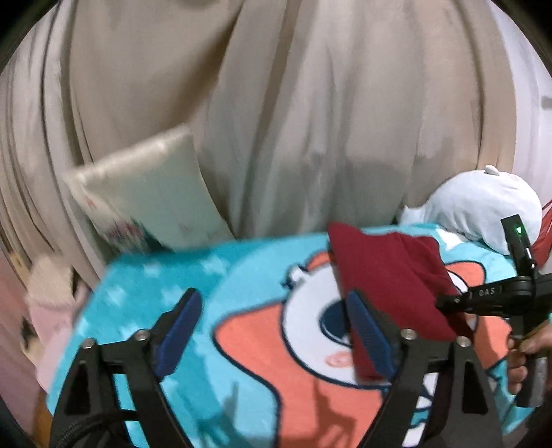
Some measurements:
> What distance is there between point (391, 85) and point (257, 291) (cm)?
46.9 cm
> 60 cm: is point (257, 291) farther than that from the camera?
nope
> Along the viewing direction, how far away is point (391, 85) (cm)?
29.5 cm
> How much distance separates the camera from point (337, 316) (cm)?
28.4 cm
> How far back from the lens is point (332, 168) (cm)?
40.5 cm
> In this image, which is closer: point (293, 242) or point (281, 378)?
point (281, 378)
